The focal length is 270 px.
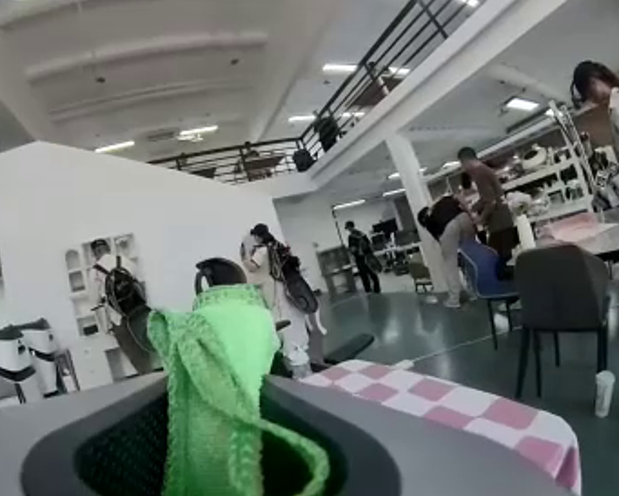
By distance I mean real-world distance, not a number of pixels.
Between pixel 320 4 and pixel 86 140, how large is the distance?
705.0cm

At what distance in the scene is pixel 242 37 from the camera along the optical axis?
5.330 metres

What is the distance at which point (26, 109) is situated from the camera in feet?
10.529

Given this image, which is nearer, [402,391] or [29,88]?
[402,391]

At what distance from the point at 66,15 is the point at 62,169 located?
11.162ft

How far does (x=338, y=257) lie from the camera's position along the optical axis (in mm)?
6976

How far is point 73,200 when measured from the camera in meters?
2.588

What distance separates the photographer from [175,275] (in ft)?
10.276

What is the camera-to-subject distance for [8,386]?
114.7 cm

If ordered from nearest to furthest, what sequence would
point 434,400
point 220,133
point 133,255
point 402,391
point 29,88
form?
point 434,400 → point 402,391 → point 133,255 → point 29,88 → point 220,133

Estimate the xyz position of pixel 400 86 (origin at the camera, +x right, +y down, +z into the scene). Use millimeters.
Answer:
(1315, -2106, 3464)

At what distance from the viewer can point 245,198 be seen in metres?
3.827

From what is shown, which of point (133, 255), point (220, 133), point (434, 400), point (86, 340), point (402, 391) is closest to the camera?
point (434, 400)

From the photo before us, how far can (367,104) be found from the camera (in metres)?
4.794

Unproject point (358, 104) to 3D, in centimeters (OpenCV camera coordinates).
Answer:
(107.6, -277.4, 519.9)

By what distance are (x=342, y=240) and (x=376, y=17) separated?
534.4 centimetres

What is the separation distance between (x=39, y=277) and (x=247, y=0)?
6501 mm

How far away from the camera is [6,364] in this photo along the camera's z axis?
4.087ft

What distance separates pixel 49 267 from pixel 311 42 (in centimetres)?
620.5

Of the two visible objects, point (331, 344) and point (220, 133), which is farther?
point (220, 133)

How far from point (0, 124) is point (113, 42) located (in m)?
2.941

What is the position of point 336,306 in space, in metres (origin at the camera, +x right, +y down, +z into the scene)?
(0.546, 1.114, 5.404)
